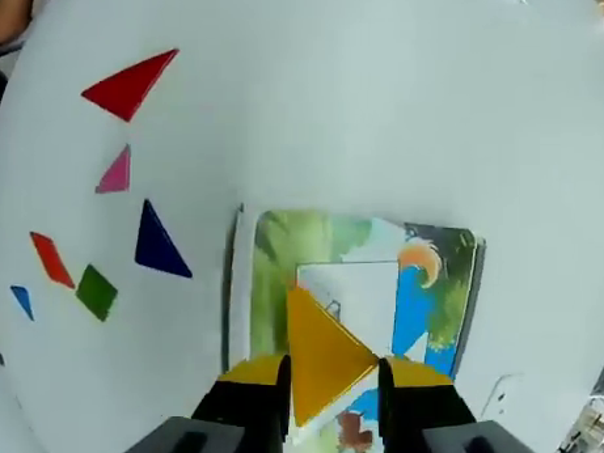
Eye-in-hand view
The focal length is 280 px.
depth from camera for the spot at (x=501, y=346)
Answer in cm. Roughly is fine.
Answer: 21
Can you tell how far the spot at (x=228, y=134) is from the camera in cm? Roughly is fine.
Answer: 16
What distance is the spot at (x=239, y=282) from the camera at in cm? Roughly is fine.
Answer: 14
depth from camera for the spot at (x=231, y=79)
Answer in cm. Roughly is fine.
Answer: 16
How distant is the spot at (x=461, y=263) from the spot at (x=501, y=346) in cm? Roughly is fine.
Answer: 14
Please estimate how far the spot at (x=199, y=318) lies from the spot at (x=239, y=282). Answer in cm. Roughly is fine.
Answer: 5
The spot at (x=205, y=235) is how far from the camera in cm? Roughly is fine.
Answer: 17
